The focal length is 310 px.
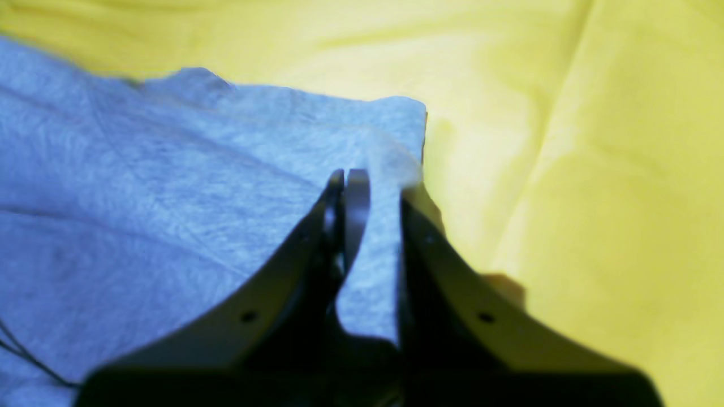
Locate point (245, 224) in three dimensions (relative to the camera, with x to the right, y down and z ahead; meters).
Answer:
(-0.068, 0.012, 0.177)

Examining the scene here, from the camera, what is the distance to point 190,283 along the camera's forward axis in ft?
0.591

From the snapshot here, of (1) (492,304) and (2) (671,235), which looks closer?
(1) (492,304)

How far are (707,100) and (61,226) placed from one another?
1.384 ft

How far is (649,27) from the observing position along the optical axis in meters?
0.204

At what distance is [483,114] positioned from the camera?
203 mm

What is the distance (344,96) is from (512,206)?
0.131 m

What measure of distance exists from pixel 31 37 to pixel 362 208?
318mm

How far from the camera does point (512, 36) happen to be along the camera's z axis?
211 millimetres

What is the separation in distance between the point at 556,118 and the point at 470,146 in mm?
58

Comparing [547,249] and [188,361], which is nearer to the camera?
[188,361]

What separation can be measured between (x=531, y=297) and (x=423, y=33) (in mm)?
185

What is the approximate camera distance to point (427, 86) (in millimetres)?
208

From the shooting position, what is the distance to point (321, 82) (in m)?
0.215

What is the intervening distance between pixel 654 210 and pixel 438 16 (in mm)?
186

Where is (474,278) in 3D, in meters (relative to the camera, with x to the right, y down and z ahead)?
(0.026, 0.018, 0.074)

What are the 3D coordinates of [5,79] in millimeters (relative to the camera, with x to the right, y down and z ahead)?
(-239, -83, 201)

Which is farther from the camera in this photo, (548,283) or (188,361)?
(548,283)

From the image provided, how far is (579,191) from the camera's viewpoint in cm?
19.1

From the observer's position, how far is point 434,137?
0.202 meters

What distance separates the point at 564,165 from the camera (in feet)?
0.636
